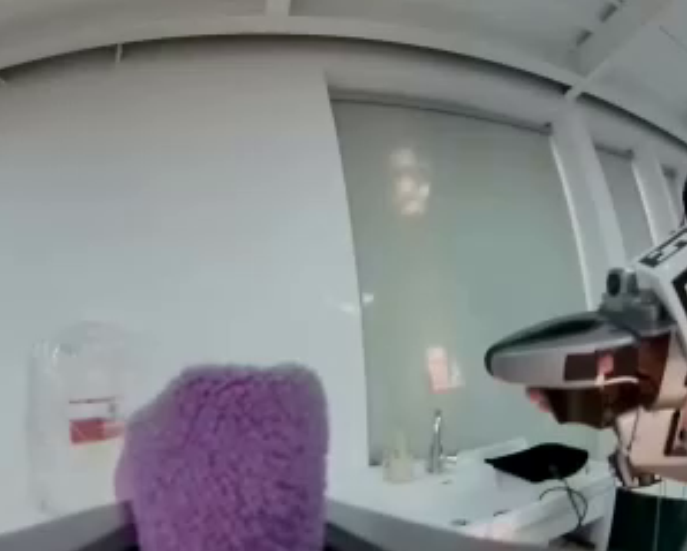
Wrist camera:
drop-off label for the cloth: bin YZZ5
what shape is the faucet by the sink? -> slim and upright
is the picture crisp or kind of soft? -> it's kind of soft and blurry, with fine details hard to make out.
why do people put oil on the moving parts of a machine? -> oil cuts down friction so the parts move smoothly and wear out more slowly.
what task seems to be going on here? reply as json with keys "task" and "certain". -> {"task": "handling a fuzzy purple cloth, maybe for wiping or cleaning", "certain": false}
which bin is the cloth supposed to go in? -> the cloth is supposed to go in bin YZZ5.
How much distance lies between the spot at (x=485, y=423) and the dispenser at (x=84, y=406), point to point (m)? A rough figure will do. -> Roughly 1.66 meters.
